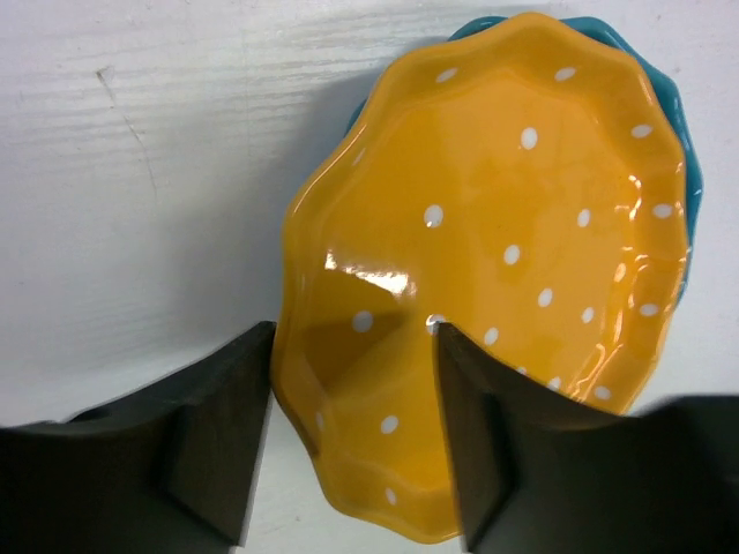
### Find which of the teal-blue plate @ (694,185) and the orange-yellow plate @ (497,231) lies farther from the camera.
The teal-blue plate

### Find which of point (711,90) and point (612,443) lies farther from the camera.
Point (711,90)

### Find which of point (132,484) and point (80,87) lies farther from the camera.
Point (80,87)

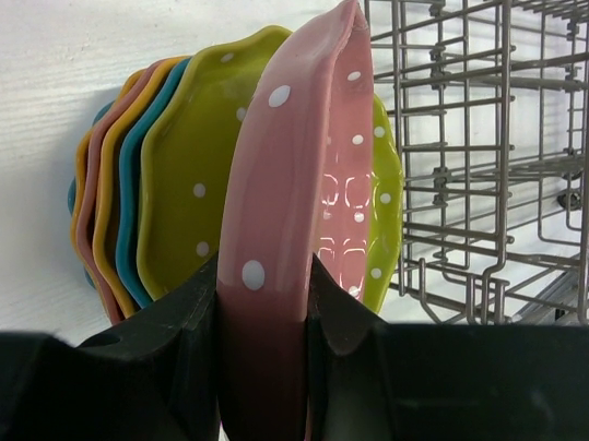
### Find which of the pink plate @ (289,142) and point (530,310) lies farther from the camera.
Point (530,310)

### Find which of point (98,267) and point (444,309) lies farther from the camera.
Point (444,309)

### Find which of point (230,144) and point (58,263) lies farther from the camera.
Point (58,263)

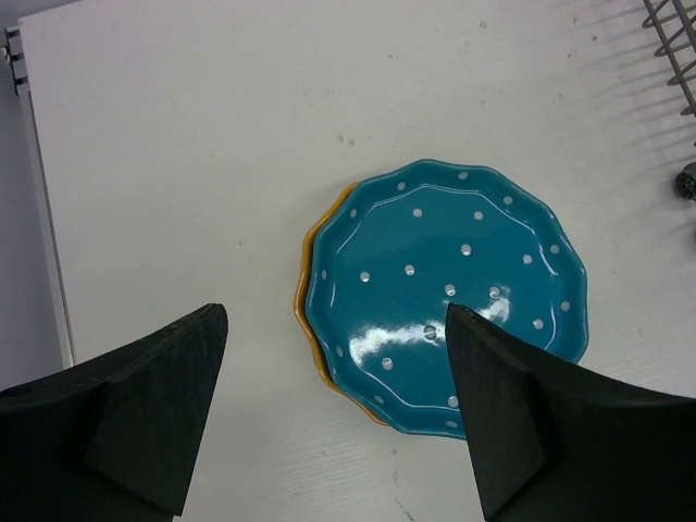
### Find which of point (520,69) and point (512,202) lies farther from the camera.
Point (520,69)

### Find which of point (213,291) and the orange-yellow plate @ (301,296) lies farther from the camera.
Point (213,291)

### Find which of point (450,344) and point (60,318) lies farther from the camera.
Point (60,318)

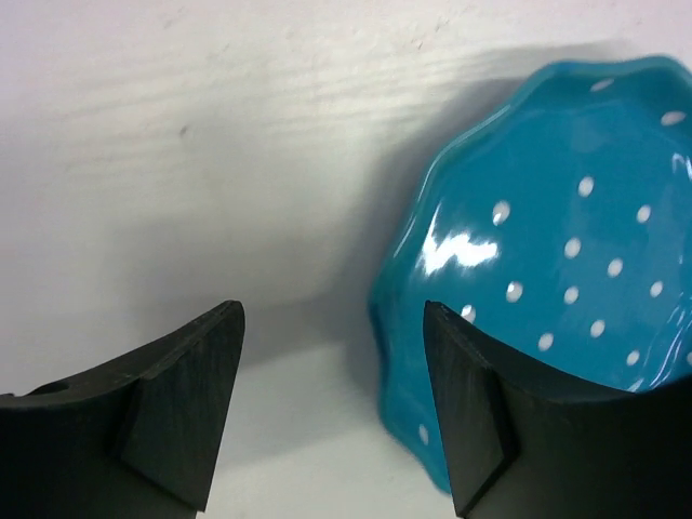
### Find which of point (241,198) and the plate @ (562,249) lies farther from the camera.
The plate @ (562,249)

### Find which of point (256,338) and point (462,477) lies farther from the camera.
Point (256,338)

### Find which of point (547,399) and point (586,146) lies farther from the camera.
Point (586,146)

